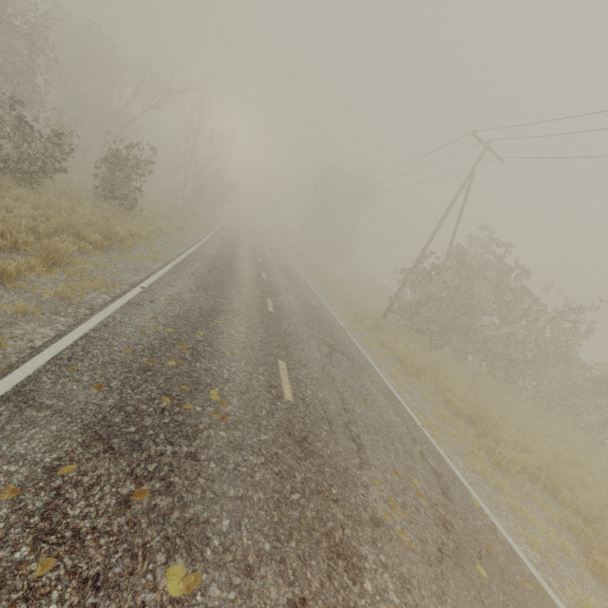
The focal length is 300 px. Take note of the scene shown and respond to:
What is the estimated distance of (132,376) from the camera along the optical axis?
4.38 metres

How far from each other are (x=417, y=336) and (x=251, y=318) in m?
13.2

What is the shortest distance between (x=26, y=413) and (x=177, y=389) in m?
1.68

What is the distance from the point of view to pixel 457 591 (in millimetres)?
3379

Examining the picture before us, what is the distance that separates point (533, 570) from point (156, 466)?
17.7 feet

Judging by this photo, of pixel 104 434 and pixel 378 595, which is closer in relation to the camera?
pixel 378 595

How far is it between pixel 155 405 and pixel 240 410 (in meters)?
1.21

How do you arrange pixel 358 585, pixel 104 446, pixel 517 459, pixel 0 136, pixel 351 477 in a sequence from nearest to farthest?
pixel 358 585 < pixel 104 446 < pixel 351 477 < pixel 517 459 < pixel 0 136

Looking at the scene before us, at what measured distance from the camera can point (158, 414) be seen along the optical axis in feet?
12.8

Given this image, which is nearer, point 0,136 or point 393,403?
point 393,403

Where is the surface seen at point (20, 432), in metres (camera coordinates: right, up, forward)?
(-2.78, -1.26, 2.98)

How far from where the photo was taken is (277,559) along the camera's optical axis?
2.84m

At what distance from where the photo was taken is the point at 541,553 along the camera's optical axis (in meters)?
5.05

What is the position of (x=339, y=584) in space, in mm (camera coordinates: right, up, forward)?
(335, -2640, 2859)

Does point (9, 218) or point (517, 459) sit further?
point (9, 218)

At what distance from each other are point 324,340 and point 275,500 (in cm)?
660

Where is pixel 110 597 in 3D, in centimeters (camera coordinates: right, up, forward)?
(-136, -206, 213)

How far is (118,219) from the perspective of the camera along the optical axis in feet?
40.1

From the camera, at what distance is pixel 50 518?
243 cm

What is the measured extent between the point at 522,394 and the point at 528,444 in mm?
7491

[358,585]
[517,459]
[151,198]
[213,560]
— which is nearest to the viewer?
[213,560]

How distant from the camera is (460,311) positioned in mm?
16609
